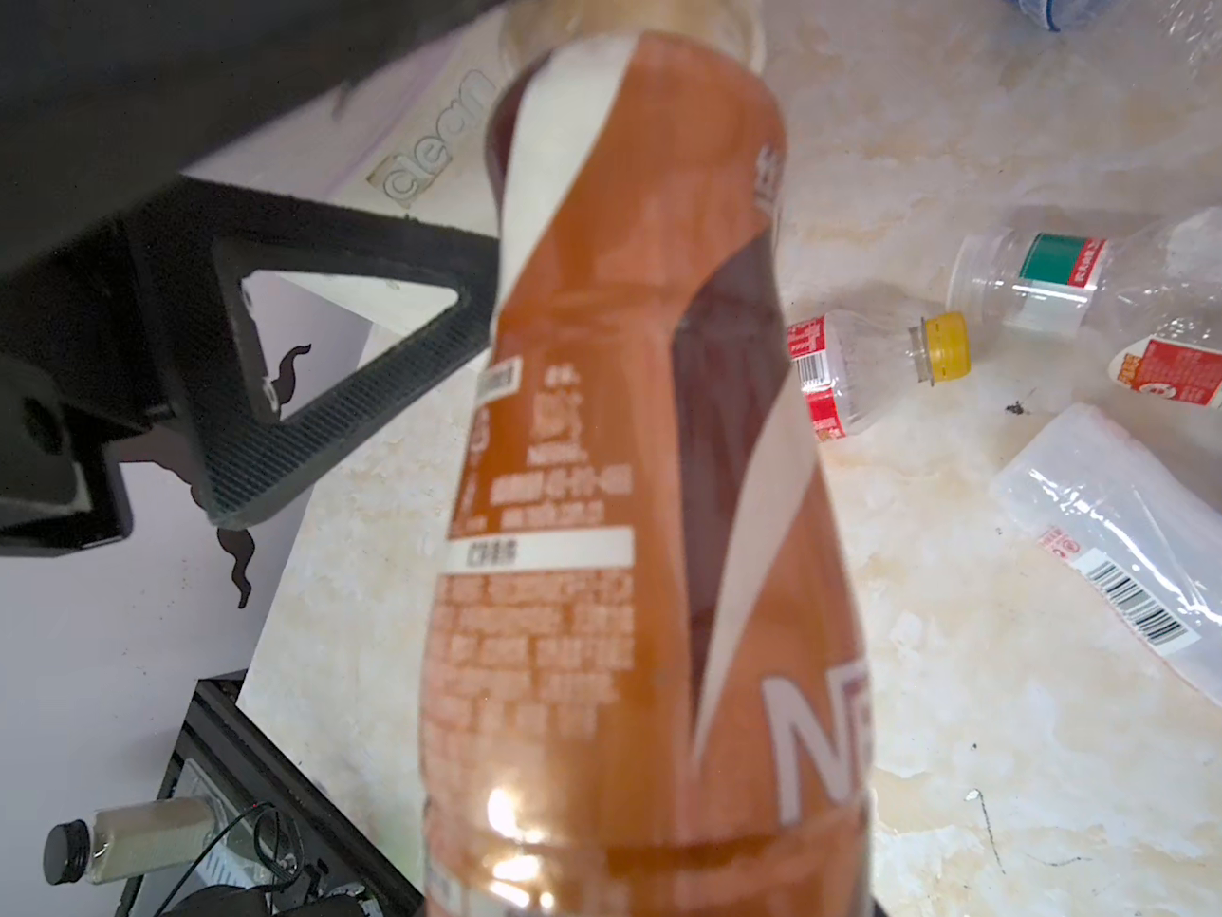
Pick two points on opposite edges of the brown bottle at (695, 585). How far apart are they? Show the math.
True span ≈ 4.3 cm
Opposite edges: (438, 585), (847, 585)
Apparent span = 847 - 438 = 409 px
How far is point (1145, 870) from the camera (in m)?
0.272
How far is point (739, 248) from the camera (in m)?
0.069
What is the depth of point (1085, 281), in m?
0.274
